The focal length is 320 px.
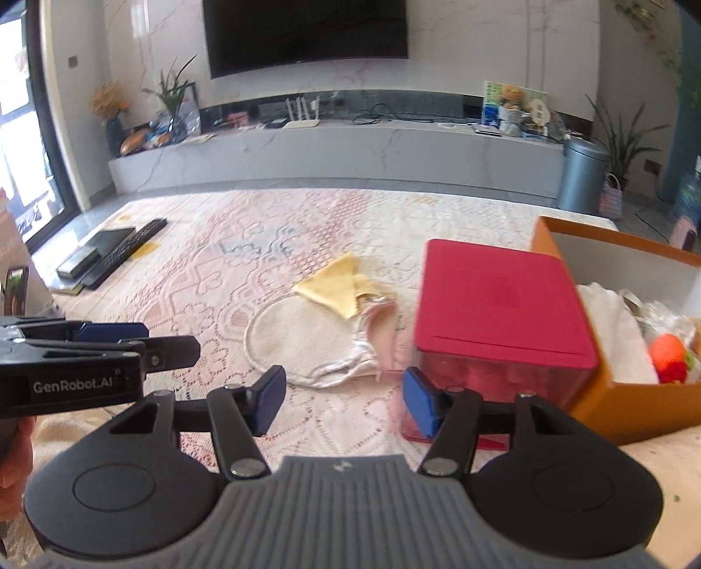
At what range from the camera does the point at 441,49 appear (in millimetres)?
1333

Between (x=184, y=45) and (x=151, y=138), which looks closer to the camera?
(x=184, y=45)

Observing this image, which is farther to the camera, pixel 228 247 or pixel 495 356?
pixel 228 247

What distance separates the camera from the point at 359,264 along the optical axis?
421 mm

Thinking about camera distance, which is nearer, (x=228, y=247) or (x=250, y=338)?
(x=250, y=338)

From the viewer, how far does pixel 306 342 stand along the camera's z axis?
1.051 ft

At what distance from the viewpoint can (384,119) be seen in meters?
1.634

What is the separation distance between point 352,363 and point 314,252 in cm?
20.7

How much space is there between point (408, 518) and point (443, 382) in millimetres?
157

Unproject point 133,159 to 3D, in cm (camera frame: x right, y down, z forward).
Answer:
(-153.7, -98.9, 186.3)

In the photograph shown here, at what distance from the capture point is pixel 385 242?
1.499 ft

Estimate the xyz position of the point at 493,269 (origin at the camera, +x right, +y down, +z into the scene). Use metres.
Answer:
(0.103, -0.019, 0.214)

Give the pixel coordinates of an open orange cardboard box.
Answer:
[631, 407]

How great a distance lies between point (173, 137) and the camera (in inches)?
70.68

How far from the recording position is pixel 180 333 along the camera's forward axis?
0.343 metres

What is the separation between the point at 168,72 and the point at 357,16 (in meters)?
1.329

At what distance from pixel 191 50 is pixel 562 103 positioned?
2.286 m

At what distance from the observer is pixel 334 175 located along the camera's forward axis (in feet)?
5.645
